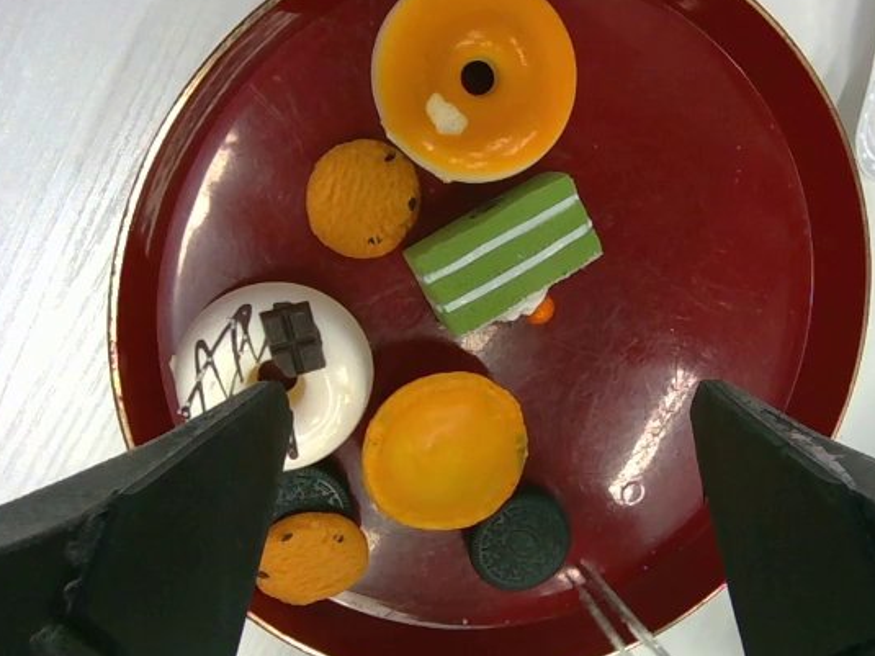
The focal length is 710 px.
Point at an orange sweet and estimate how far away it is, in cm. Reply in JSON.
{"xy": [445, 429], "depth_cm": 26.1}
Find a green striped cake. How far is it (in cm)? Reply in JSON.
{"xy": [489, 262], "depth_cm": 25.2}
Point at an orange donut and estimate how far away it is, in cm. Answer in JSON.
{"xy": [475, 72], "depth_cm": 23.9}
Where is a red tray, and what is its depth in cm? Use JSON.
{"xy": [702, 151], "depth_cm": 29.7}
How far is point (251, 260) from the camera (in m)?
0.255
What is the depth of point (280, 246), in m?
0.257
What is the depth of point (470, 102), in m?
0.235
